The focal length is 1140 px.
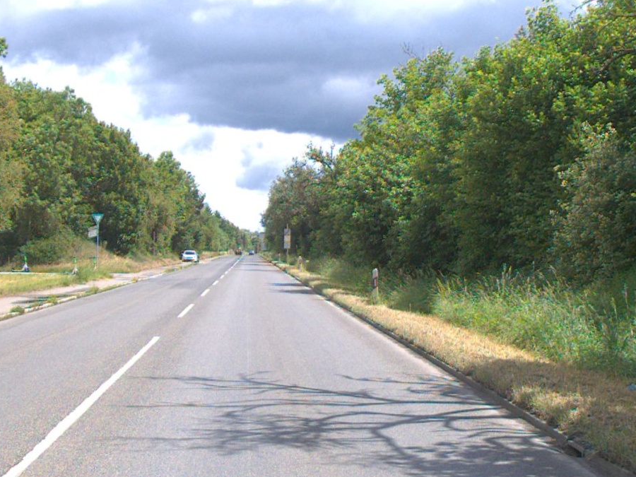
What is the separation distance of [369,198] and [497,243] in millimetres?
9971

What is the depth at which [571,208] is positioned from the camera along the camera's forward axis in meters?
24.6

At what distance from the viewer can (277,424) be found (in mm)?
10266

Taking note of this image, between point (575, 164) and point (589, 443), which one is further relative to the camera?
point (575, 164)

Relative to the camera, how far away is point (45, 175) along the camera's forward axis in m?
78.2

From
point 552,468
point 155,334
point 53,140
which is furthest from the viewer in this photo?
point 53,140

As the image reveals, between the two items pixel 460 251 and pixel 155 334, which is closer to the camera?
pixel 155 334

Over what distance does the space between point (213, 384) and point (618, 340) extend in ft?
22.9

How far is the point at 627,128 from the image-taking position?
2670 centimetres

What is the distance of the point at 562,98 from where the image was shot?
1089 inches

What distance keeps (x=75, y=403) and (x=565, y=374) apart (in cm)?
584

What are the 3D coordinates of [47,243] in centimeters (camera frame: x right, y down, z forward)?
(-1837, 34, 7693)

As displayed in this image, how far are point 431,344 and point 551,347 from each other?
177 cm

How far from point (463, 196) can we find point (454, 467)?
2668 centimetres

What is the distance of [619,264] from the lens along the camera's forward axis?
23043 mm

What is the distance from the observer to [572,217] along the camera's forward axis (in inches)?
1013

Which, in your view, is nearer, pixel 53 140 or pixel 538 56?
pixel 538 56

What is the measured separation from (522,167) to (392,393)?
17.7 metres

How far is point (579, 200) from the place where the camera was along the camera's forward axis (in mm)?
24776

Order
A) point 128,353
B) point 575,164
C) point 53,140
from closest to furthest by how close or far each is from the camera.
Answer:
point 128,353 → point 575,164 → point 53,140

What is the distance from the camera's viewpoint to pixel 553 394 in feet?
35.8

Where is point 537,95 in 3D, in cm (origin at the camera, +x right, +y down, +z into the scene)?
(546, -339, 2869)

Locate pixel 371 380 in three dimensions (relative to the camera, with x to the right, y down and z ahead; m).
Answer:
(0.65, 1.66, 14.02)
